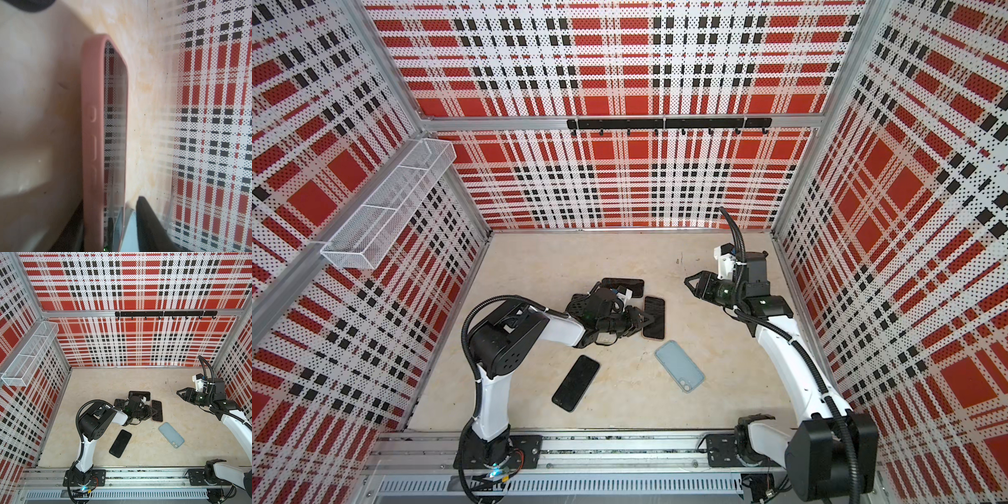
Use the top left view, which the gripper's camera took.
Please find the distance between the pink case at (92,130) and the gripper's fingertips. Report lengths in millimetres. 60 millimetres
